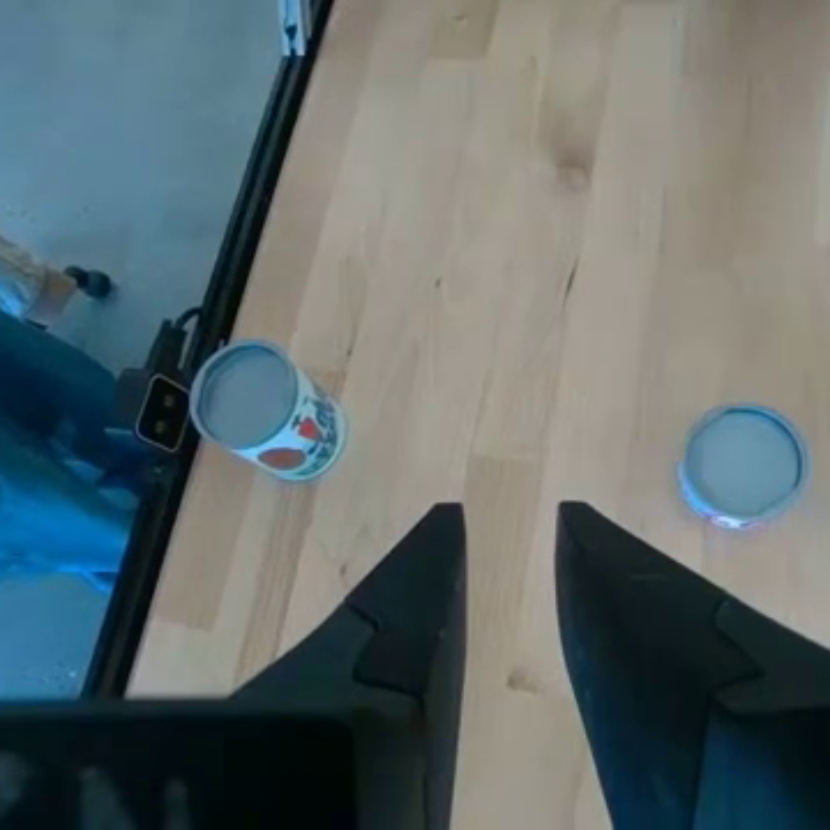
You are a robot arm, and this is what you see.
Input: Does the can @ (743,462) fit in 3 cm of space side to side?
Output: no
